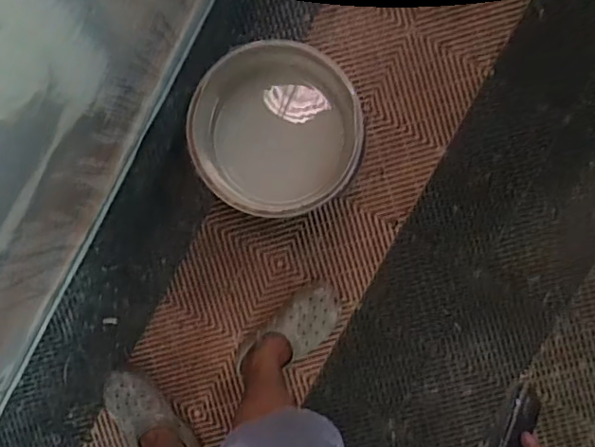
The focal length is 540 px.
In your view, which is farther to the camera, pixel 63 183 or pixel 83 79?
pixel 63 183

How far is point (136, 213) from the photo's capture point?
1.271m

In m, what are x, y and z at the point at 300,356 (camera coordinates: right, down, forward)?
(0.007, 0.299, 1.222)

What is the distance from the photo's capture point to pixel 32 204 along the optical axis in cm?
66.1

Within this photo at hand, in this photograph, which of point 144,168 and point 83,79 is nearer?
point 83,79

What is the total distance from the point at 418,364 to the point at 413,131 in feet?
1.754

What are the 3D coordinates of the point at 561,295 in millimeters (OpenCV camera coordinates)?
(588, 159, 1214)

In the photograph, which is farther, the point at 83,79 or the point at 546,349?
the point at 546,349

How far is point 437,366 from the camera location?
1252 millimetres

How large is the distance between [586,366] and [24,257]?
127.7 centimetres

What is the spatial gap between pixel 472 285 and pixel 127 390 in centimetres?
80.9

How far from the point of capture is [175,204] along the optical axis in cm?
126.7

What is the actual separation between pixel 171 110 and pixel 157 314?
18.76 inches

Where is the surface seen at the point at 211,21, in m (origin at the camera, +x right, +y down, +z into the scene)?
(-0.189, -0.447, 1.203)

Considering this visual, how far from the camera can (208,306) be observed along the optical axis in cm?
127.8

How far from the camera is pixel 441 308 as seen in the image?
124.4 cm

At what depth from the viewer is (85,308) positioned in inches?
50.49

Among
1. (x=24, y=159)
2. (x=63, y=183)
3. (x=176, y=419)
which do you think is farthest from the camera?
(x=176, y=419)

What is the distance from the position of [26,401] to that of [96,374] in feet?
0.565

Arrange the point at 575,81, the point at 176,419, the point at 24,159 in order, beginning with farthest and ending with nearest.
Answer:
the point at 176,419 → the point at 575,81 → the point at 24,159

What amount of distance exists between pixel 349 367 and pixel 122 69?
93.8 cm

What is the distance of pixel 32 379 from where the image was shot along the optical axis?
1280mm

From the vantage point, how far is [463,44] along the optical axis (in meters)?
1.187
